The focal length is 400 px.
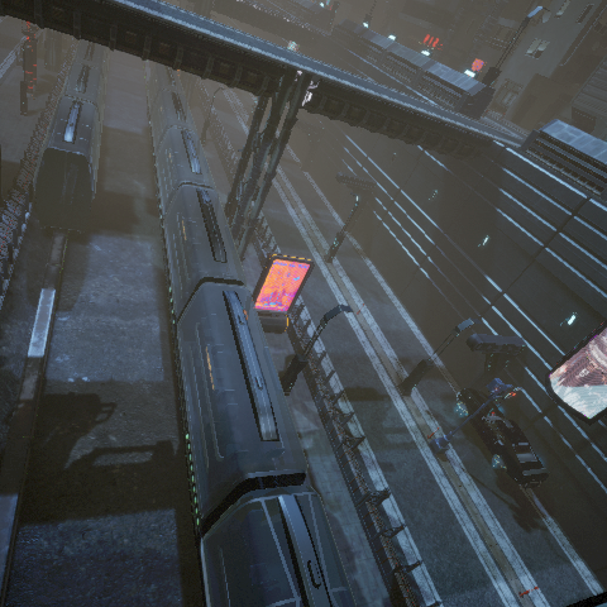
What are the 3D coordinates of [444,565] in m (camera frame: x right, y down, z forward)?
(5.38, 10.19, 16.49)

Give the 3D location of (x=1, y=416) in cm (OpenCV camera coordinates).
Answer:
(-1136, 426, 1421)

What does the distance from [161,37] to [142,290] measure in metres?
12.5

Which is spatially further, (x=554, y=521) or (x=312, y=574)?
(x=554, y=521)

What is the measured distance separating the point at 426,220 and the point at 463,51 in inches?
950

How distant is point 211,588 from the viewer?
10.6 meters

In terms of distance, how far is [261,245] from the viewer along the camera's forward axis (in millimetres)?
27771

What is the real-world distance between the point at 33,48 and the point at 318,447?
3985 cm

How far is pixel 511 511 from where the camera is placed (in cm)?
2005

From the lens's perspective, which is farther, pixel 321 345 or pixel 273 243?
pixel 273 243

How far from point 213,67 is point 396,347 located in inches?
737

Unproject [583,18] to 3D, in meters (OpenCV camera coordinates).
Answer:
(22.03, -22.69, 34.25)

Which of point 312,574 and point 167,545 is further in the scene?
point 167,545

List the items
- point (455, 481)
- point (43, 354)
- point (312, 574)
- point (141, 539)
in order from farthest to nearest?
point (455, 481) > point (43, 354) > point (141, 539) > point (312, 574)

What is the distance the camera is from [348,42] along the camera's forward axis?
135 ft

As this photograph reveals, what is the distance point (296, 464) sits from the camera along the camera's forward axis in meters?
17.0

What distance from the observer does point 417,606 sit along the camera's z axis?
13.7 metres

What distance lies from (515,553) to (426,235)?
1880 centimetres

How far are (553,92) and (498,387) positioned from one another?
34473 millimetres

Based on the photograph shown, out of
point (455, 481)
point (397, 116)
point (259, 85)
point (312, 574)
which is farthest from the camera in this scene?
point (397, 116)

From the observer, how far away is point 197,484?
12.7 metres

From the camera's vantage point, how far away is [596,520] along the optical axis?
19.4 meters

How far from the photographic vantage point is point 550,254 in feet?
71.5
